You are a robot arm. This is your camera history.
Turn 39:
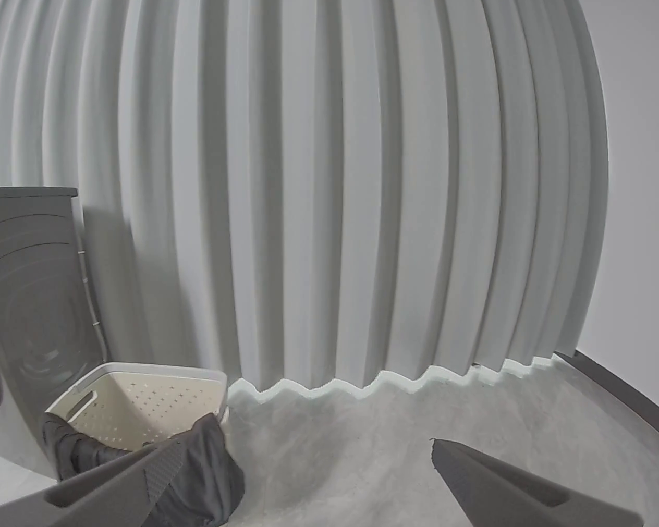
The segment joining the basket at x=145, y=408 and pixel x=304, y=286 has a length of 24.9 inches.
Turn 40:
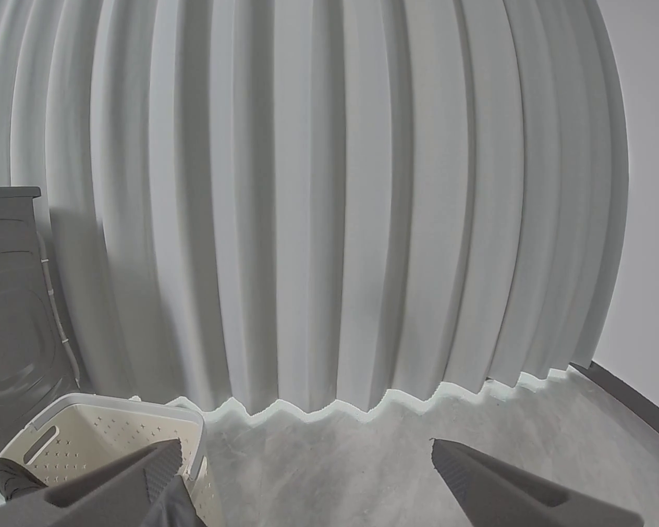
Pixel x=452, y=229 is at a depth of 32.2 inches.
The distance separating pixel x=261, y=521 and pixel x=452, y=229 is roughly 38.1 inches.
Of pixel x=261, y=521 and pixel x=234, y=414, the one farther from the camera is pixel x=234, y=414.
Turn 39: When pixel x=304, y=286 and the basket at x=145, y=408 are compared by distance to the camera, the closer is the basket at x=145, y=408.
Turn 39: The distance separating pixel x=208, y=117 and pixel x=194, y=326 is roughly 29.7 inches.
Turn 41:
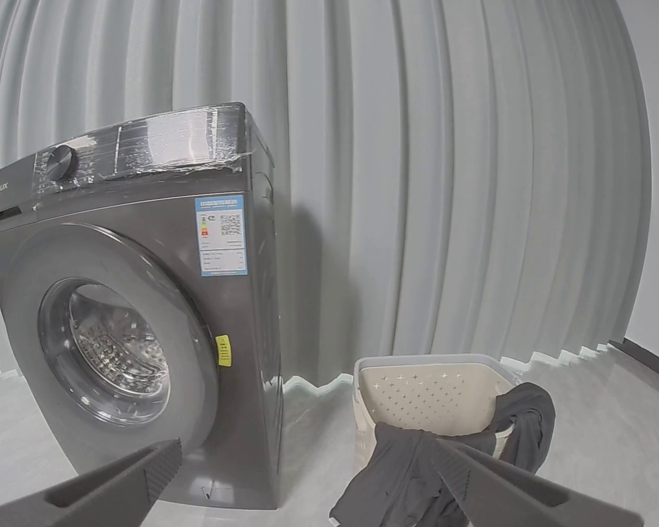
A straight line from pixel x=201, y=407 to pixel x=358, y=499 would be 12.8 inches long.
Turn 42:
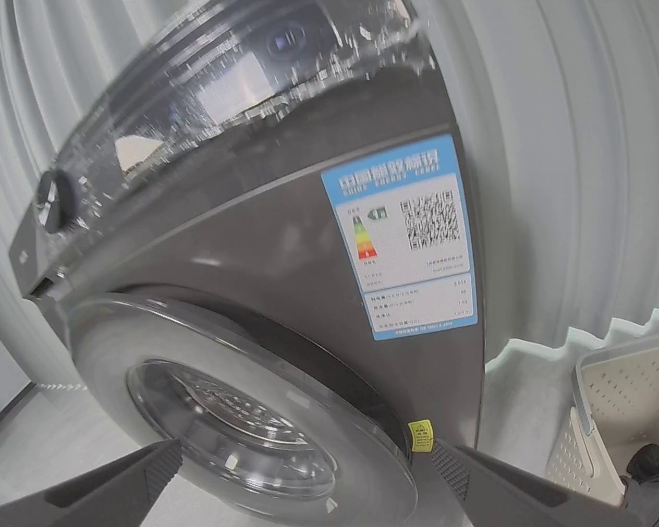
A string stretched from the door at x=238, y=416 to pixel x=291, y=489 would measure 6.3 inches.
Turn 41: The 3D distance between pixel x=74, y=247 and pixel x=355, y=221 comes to 33.2 inches.
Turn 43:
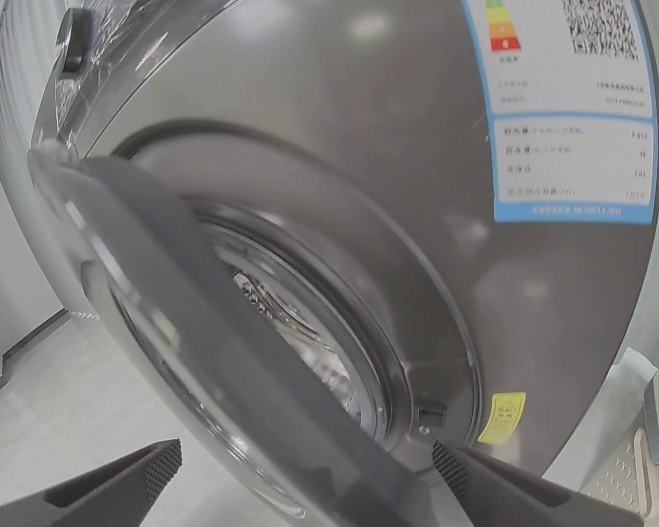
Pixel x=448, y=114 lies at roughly 3.5 inches from the camera.
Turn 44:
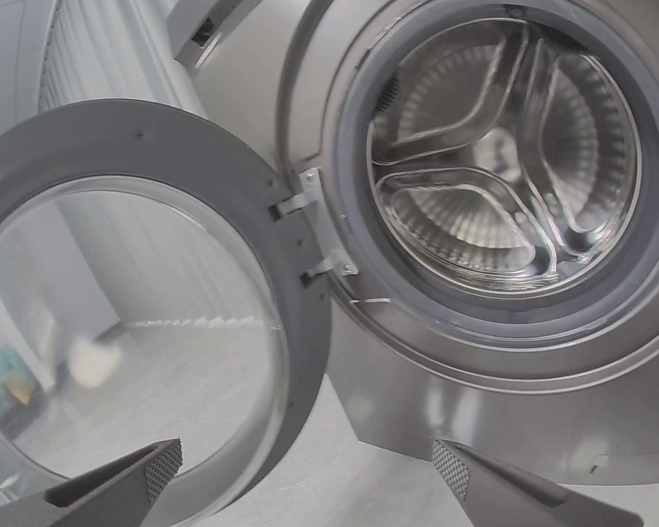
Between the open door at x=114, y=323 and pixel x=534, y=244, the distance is 147.4 inches.
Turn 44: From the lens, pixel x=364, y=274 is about 12.5 inches away.
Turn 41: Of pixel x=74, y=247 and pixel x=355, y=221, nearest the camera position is pixel x=74, y=247.
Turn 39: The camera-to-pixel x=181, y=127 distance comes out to 32.1 inches.
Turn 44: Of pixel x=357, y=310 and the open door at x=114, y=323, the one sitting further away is the open door at x=114, y=323.
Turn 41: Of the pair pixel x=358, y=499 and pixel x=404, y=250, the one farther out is pixel x=404, y=250.
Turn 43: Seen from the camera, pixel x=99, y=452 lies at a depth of 25.0 inches.
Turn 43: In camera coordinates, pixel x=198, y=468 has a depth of 22.6 inches.
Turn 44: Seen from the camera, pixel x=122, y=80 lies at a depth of 41.2 inches.
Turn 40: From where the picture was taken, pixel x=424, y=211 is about 33.3 inches away.
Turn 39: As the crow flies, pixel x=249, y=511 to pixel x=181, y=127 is 46.7 inches.
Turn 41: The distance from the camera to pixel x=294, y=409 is 35.1 inches.
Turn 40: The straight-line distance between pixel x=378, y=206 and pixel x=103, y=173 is 31.8 inches.
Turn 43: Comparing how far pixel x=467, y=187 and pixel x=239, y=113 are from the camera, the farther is pixel x=239, y=113.
